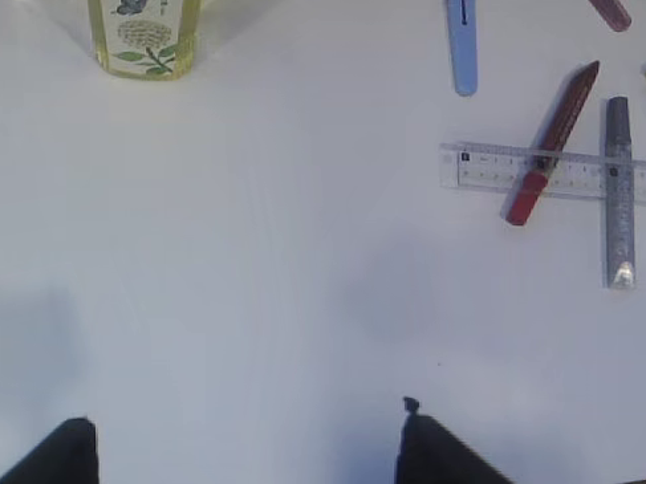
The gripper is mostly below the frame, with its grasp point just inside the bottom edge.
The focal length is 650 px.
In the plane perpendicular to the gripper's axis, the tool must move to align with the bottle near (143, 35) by five centimetres left and eight centimetres up.
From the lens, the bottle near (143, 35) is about thirty-six centimetres away.
